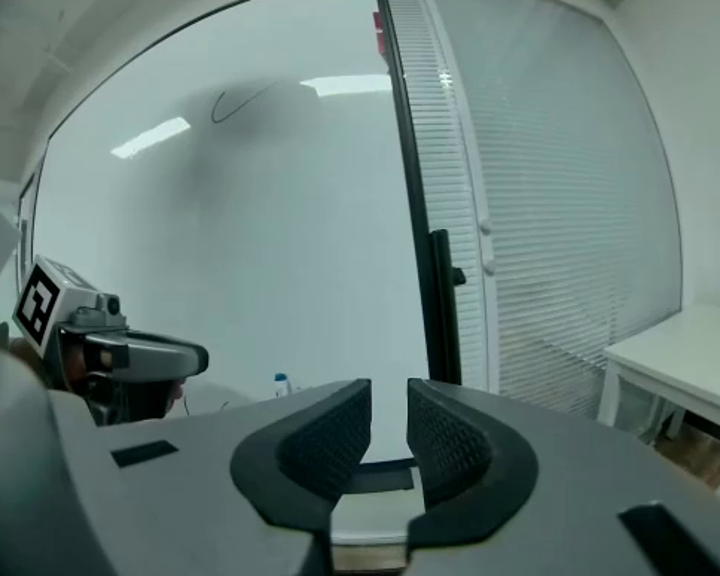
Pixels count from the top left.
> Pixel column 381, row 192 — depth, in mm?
~252 mm.
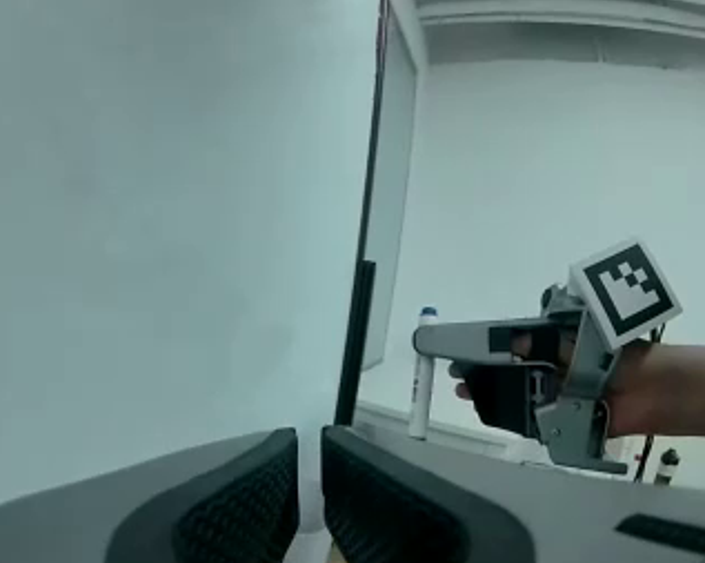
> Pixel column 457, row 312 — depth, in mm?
~1729 mm.
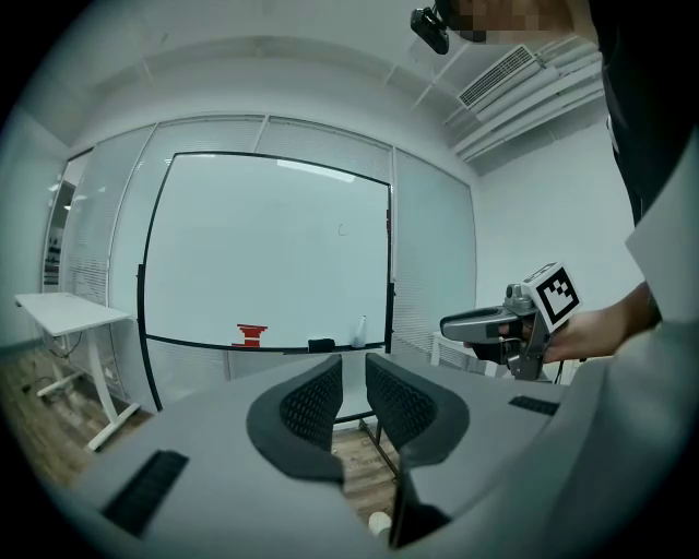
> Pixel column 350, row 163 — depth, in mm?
~1122 mm.
